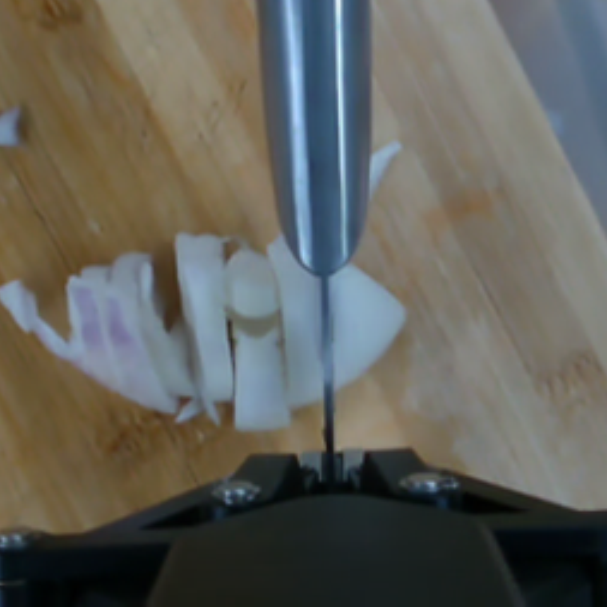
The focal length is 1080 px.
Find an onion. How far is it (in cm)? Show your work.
Pixel: (200, 248)
Opposite edges: (199, 235), (210, 402)
Size in the image = √((210 − 199)² + (402 − 235)²) = 167 px
Actual size ≈ 4.6 cm
Distance = focal length × actual size ÷ size in the image = 1080 × 4.6 ÷ 167 = 29.7 cm
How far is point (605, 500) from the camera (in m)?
0.323
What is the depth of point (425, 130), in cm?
30.8
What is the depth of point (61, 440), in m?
0.316
